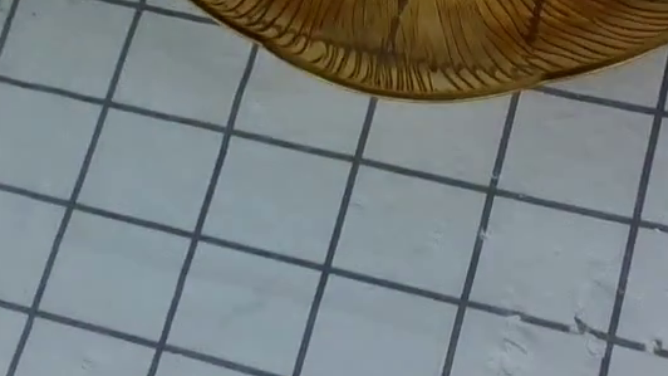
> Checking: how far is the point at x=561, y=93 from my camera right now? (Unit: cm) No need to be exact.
40 centimeters.
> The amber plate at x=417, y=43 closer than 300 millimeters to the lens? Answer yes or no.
No.
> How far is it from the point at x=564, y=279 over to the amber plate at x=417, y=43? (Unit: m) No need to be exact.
0.10 meters.
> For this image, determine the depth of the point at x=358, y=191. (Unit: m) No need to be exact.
0.40 meters.
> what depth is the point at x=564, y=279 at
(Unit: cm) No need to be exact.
38 centimeters.
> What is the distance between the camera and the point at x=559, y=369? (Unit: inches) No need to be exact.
15 inches.
